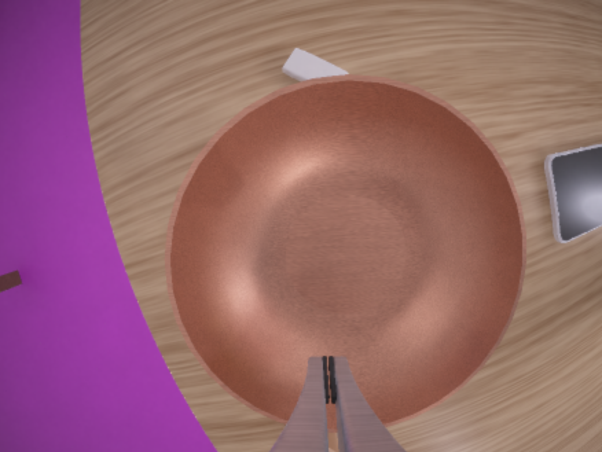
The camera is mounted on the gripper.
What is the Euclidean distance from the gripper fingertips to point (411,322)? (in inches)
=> 2.9 inches away.
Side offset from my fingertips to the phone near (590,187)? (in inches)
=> 8.8 inches to the right.
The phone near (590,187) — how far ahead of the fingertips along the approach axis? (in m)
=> Estimated 0.070 meters.
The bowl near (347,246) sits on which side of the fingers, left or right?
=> I'd say right.
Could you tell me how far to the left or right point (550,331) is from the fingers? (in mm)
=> I'd say 203 millimeters to the right.
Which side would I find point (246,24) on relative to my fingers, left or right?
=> Point (246,24)? left.
